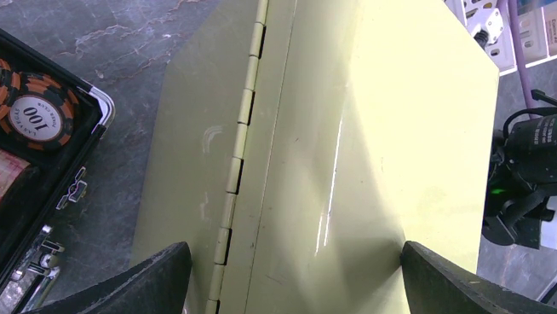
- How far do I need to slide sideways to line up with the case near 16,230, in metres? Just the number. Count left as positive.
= 0.154
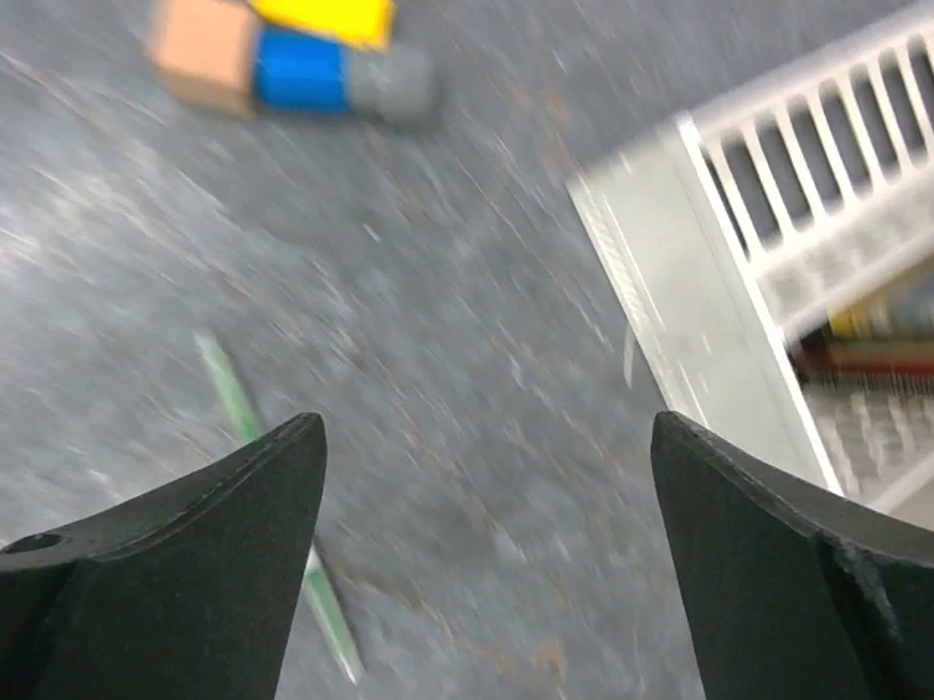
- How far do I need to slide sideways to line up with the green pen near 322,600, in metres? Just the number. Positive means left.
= 0.069
